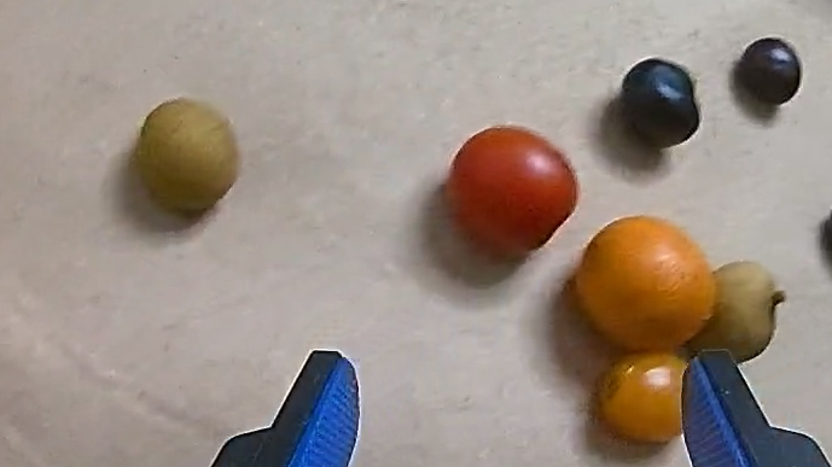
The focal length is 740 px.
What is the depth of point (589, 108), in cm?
22.8
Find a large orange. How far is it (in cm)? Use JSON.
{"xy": [645, 286], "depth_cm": 18.1}
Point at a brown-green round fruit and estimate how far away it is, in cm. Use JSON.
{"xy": [182, 155], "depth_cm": 16.1}
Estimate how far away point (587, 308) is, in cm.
18.9
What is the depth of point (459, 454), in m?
0.17
